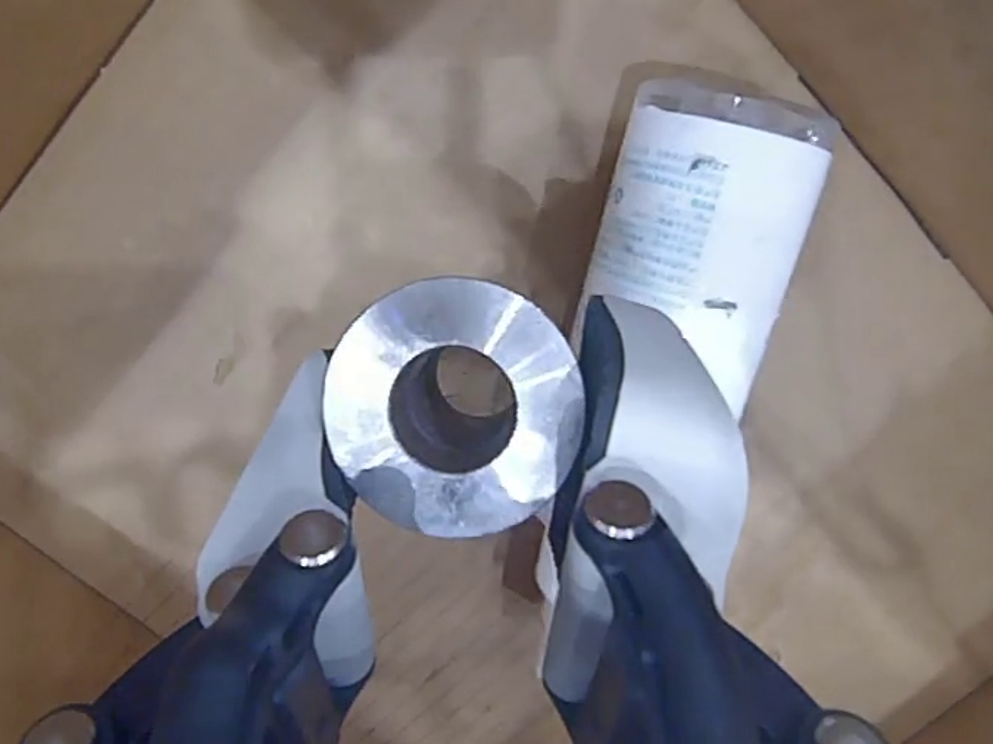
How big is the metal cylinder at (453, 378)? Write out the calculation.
Real size ≈ 3.6 cm
Endpoints: (453, 277), (453, 537)
Apparent size = 537 − 277 = 260 px
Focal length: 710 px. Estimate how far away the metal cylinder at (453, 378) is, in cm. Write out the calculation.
Depth = focal length × real size / apparent size = 710 × 3.6 / 260 = 9.8 cm
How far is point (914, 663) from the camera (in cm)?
20.6
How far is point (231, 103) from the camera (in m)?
0.161
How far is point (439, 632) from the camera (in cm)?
20.3
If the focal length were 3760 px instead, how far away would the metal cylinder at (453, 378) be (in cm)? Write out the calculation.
Depth = focal length × real size / apparent size = 3760 × 3.6 / 260 = 52.1 cm
